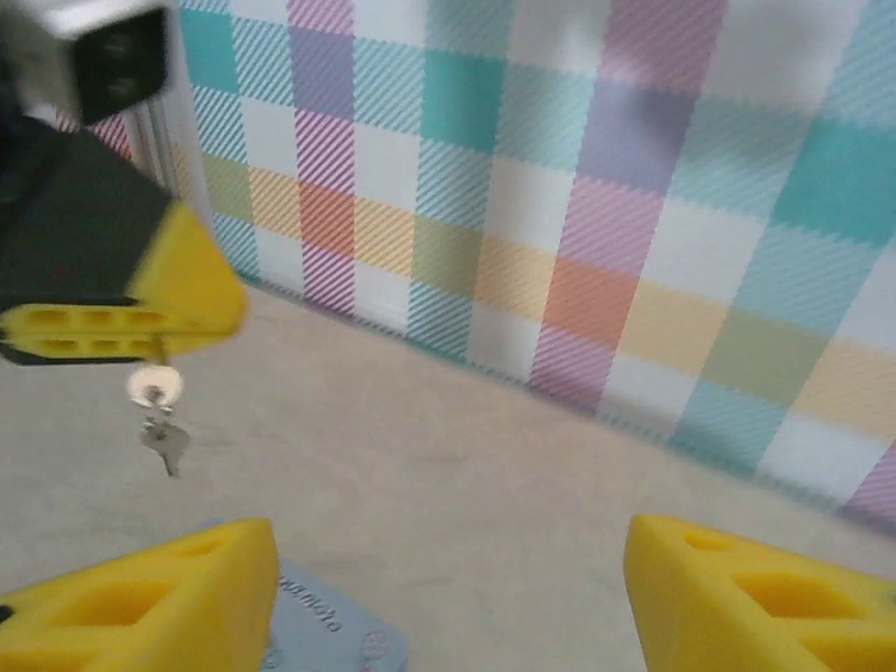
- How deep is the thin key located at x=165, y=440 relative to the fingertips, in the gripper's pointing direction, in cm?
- ~7.1 cm
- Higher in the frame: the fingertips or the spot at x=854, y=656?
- the fingertips
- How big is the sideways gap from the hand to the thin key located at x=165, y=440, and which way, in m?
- left by 0.088 m
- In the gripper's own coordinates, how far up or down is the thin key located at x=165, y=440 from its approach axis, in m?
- down by 0.032 m
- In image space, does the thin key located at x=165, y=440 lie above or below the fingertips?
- above
